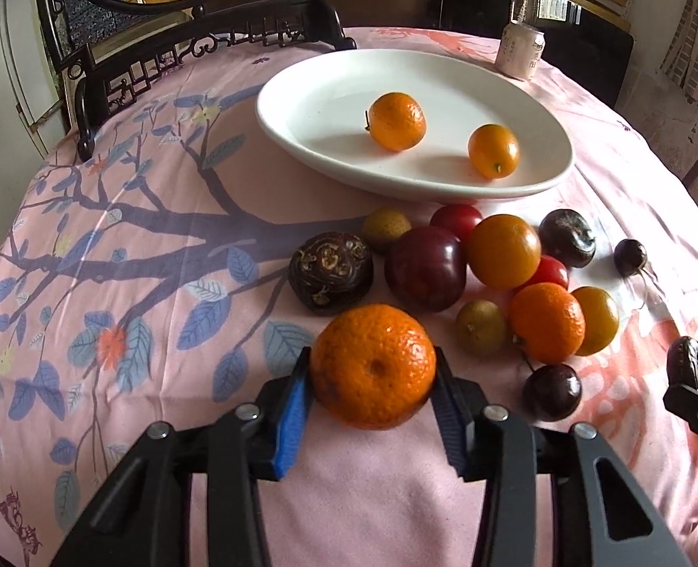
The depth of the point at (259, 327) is 14.6cm.
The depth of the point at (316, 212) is 18.2cm.
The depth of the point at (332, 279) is 13.8cm.
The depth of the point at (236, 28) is 29.5cm.
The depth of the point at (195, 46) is 28.9cm.
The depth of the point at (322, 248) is 14.4cm.
